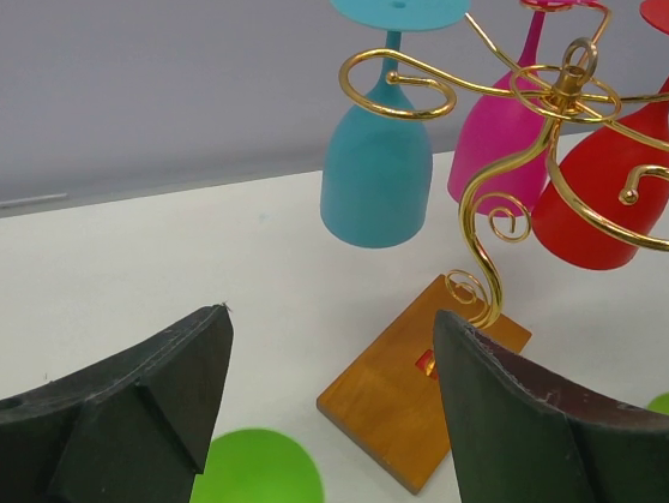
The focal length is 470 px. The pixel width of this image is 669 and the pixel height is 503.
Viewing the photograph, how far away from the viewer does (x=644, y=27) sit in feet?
2.269

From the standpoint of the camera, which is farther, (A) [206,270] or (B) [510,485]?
(A) [206,270]

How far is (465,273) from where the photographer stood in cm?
54.3

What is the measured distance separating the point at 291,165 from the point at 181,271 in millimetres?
247

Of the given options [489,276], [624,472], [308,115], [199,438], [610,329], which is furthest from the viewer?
[308,115]

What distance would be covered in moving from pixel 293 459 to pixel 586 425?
240 mm

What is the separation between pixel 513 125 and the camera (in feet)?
1.155

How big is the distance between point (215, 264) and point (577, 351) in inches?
16.60

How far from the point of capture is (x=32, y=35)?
494 mm

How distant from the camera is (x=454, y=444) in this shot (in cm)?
11.5

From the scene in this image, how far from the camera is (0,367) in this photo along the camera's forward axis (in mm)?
461

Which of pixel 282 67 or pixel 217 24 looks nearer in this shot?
pixel 217 24

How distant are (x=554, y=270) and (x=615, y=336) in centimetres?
10.4

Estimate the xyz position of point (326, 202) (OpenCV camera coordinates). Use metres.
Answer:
(-0.006, -0.036, 0.347)

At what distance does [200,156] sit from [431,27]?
0.493 meters

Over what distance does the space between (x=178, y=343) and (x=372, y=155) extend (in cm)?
21.9

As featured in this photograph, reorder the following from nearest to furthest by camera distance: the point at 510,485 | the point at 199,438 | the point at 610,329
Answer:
the point at 510,485
the point at 199,438
the point at 610,329

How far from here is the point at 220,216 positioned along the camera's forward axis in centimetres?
61.4

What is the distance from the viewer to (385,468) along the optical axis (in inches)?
15.98

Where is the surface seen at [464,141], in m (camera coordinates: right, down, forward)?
(0.108, -0.091, 0.388)

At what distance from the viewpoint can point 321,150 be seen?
71.5cm

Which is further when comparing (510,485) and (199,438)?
(199,438)

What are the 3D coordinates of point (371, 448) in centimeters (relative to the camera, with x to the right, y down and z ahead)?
(3.2, 17.4, 40.8)
